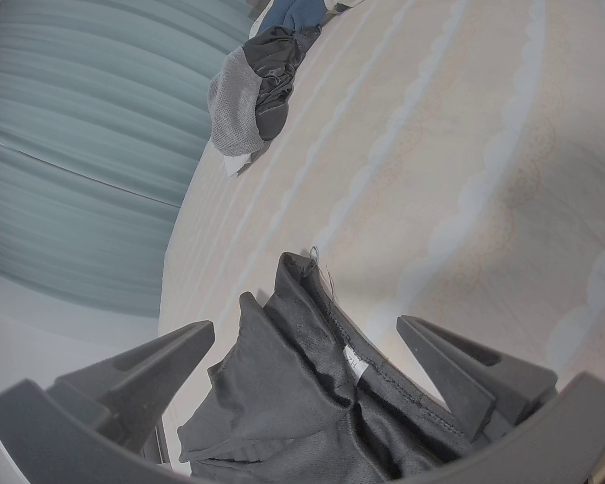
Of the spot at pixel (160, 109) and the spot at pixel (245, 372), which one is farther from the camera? The spot at pixel (160, 109)
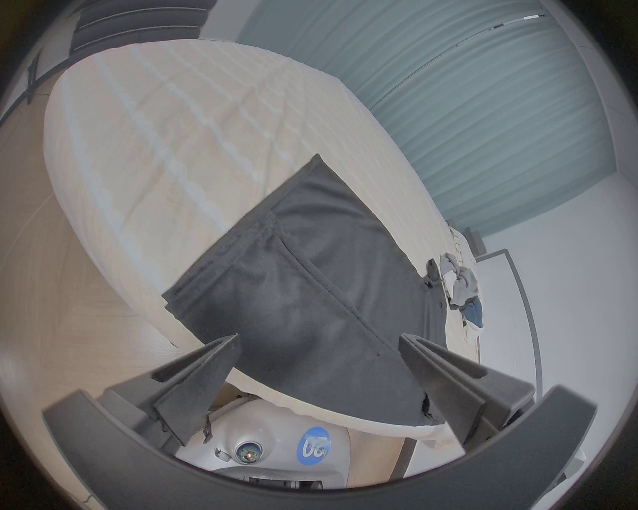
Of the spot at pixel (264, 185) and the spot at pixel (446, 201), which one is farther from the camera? The spot at pixel (446, 201)
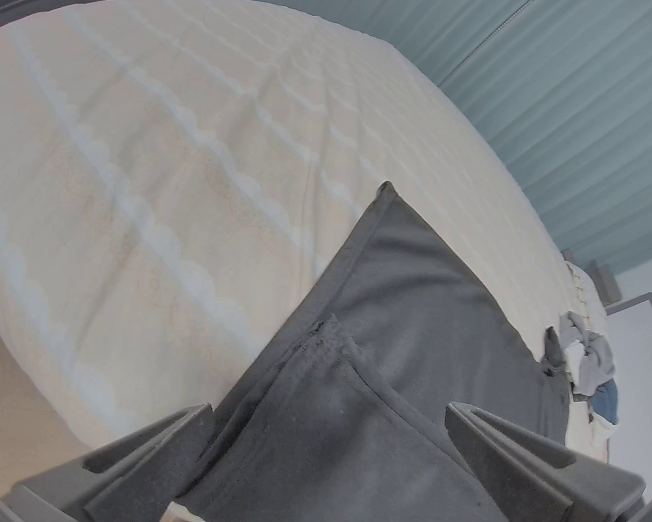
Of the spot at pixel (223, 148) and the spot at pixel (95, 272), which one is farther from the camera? The spot at pixel (223, 148)
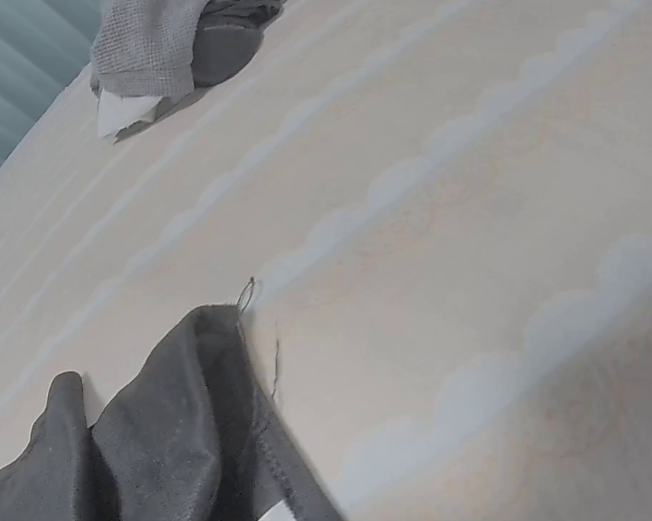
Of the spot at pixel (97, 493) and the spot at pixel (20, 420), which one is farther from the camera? The spot at pixel (20, 420)
